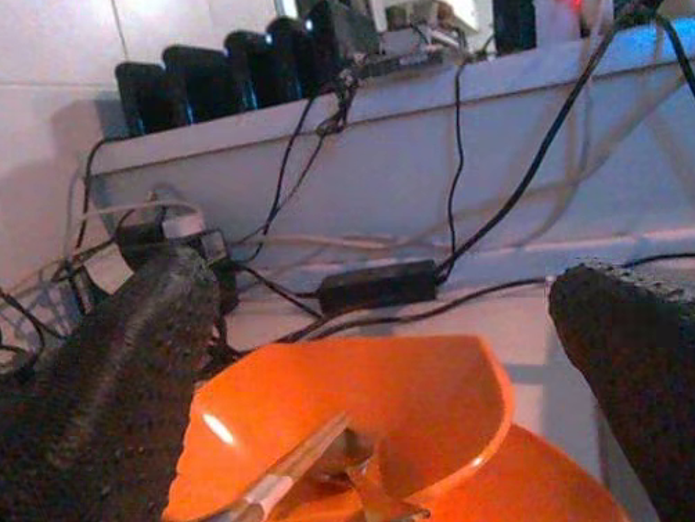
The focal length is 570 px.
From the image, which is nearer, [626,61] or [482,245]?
[626,61]

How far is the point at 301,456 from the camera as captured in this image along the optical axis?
27.6cm

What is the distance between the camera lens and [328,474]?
0.301 meters

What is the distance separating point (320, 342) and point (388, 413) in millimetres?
67

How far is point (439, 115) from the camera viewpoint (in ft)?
1.842

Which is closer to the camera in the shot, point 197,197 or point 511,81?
point 511,81

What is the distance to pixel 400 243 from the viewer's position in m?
0.621

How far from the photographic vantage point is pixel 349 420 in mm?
349

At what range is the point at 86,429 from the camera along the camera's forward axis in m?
0.061

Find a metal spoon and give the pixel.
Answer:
[370, 482]

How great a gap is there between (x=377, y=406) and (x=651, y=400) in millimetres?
282

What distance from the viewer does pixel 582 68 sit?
1.623 ft

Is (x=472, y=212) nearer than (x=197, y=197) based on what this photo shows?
Yes

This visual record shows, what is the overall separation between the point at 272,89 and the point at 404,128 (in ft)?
0.701

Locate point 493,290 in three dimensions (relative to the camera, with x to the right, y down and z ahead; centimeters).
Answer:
(14.6, 2.9, 55.9)

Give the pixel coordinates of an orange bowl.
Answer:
(422, 395)

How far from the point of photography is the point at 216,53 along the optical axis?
737 millimetres

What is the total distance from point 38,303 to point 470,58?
1.920 feet

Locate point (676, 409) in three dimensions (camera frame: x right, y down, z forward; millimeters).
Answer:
(41, 19, 70)
